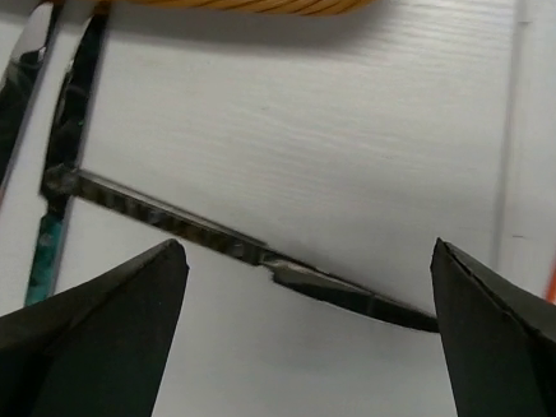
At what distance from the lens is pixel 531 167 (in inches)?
9.07

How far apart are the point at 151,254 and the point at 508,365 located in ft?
0.292

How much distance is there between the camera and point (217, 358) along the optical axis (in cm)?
28.7

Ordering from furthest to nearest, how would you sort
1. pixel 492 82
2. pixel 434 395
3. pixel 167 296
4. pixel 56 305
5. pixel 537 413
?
pixel 434 395
pixel 492 82
pixel 167 296
pixel 56 305
pixel 537 413

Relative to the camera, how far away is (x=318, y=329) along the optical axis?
0.272m

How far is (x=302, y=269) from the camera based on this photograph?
0.861 ft

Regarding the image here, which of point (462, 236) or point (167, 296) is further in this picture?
point (462, 236)

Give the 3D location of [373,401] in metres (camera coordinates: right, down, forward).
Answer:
(0.053, 0.108, 0.278)

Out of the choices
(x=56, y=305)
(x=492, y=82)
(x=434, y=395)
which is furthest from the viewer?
(x=434, y=395)

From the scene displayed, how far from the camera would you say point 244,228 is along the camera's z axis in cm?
26.4

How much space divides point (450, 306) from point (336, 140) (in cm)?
13.4

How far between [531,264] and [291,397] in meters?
0.150

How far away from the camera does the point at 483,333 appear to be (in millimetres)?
98

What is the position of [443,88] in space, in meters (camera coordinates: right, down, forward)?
(0.078, -0.057, 0.229)

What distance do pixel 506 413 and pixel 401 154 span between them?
0.168 metres

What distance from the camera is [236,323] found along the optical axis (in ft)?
0.916

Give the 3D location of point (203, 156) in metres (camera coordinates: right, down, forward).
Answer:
(-0.037, -0.027, 0.258)

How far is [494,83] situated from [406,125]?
0.045m

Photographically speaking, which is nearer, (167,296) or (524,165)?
(167,296)

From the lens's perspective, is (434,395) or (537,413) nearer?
(537,413)

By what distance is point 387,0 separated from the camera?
0.224 m

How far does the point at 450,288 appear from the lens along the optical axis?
125mm

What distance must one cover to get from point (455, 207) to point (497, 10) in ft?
0.308
